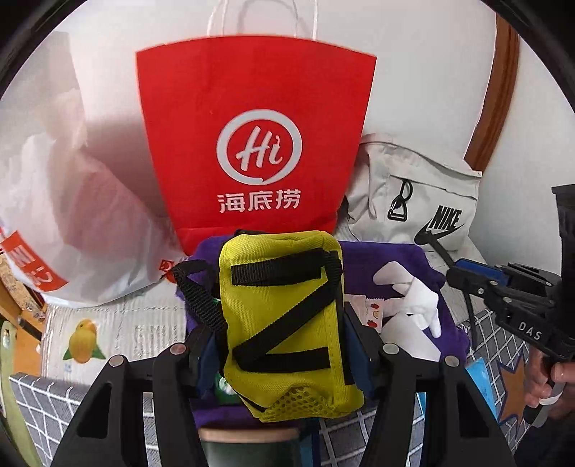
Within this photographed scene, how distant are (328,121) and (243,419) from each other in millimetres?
286

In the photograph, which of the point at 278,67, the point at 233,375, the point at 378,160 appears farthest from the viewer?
the point at 378,160

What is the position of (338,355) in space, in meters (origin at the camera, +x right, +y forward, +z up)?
(0.027, 0.096, -0.051)

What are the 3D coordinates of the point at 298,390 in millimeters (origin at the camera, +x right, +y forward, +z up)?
(7, 90, -67)

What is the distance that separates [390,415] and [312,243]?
0.309 feet

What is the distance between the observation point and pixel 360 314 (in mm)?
226

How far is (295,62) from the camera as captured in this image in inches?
5.60

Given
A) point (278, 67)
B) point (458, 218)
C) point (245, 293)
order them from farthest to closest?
1. point (458, 218)
2. point (278, 67)
3. point (245, 293)

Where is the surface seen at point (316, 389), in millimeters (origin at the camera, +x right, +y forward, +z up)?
(16, 90, -68)

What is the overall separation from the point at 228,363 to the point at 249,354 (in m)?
0.01

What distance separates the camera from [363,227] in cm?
33.4

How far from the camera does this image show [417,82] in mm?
273

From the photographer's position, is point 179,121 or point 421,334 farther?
point 421,334

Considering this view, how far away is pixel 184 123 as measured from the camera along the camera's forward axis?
0.538 feet

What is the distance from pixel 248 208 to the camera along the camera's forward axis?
258 millimetres

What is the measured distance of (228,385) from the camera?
18.9 cm

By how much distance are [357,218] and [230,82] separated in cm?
27.1

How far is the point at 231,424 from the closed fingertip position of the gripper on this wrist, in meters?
0.12

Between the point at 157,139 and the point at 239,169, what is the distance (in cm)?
9.2

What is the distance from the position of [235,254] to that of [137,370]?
76 millimetres

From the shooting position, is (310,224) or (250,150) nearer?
(250,150)

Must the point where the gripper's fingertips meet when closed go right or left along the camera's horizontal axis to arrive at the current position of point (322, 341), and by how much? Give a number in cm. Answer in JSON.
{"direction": "right", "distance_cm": 1.9}

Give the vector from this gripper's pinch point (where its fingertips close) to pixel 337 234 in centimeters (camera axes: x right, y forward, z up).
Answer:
(9.1, 23.7, 6.1)

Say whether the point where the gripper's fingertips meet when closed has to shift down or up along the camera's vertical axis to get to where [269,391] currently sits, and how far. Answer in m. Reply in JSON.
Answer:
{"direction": "down", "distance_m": 0.031}

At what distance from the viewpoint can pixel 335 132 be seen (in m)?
0.20

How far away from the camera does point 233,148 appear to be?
0.642 feet
